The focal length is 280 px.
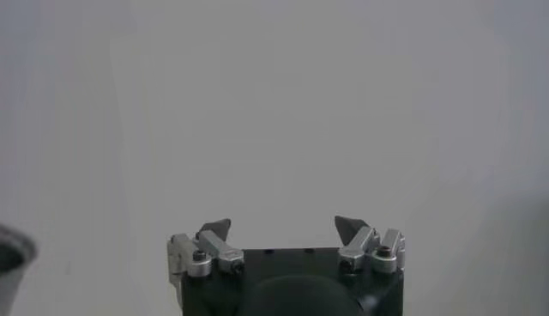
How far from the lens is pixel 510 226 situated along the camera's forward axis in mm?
489

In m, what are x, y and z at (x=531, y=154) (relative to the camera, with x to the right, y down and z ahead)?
(0.459, -0.016, 0.503)

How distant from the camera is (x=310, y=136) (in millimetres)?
507

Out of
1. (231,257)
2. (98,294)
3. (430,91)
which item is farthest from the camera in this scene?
(430,91)

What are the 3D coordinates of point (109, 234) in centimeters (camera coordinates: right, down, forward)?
(-28.5, 12.2, 47.8)

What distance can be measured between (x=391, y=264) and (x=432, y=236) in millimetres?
403

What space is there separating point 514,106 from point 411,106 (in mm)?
188

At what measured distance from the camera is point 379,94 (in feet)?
1.70

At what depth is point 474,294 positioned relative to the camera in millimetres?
472

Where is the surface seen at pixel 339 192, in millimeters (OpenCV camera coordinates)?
(109, 52, 494)

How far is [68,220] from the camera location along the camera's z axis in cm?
48.6

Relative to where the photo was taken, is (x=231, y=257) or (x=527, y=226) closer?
(x=231, y=257)

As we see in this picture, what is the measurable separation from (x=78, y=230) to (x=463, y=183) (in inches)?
26.75

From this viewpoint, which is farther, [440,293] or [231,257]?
[440,293]

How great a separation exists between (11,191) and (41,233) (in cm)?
9.5

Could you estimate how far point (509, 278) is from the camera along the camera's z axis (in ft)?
1.56

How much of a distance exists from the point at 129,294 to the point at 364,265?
44.8 centimetres

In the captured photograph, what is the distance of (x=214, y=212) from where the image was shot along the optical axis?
485 millimetres

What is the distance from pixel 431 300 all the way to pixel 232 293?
0.47 metres

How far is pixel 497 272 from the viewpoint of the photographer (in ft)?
1.57

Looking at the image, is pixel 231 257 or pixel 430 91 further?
pixel 430 91

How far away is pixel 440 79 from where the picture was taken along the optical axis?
1.705 feet

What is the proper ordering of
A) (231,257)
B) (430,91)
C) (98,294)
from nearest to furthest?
(231,257), (98,294), (430,91)
